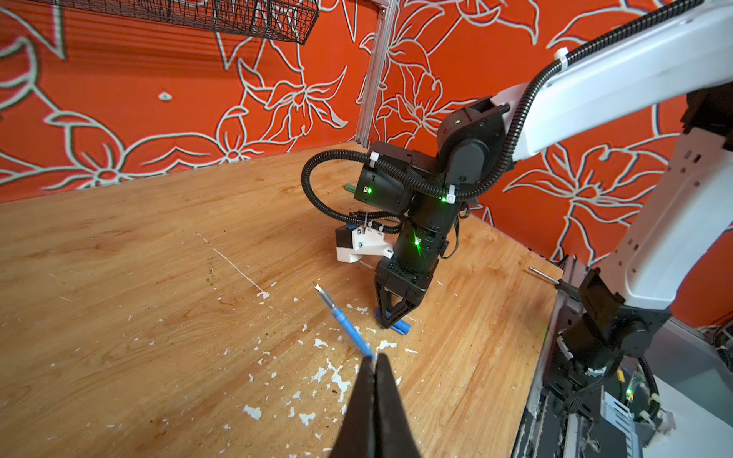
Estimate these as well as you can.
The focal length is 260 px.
(1) Estimate how far from the lens the spot at x=670, y=239 is.
A: 10.8 in B: 7.6 in C: 22.2 in D: 15.5 in
Solution: A: 10.8 in
(2) The spot at x=548, y=223 vs the spot at x=605, y=173, which is nearer the lens?
A: the spot at x=605, y=173 B: the spot at x=548, y=223
Solution: A: the spot at x=605, y=173
(3) How far back from the lens is the spot at x=145, y=364?
A: 7.8 in B: 3.5 in C: 5.2 in D: 11.5 in
Solution: D: 11.5 in
(4) What is the depth value of the spot at x=647, y=50?
A: 35.2 in B: 16.2 in C: 3.4 in D: 7.5 in
Solution: D: 7.5 in
(5) The spot at x=648, y=154: less than 8.4 in from camera?
A: No B: Yes
Solution: A: No
(6) the depth at the spot at x=497, y=163?
A: 15.5 in B: 25.5 in C: 9.4 in
Solution: C: 9.4 in
(7) Let me check the distance from the spot at x=647, y=50 to the spot at x=648, y=154.
A: 35.8 in B: 18.7 in C: 9.8 in
Solution: B: 18.7 in
(8) How far would I have to move to get from the spot at x=670, y=239 to the spot at x=605, y=173 in a straight line?
A: 43.2 in B: 25.0 in C: 14.5 in D: 8.4 in
Solution: C: 14.5 in
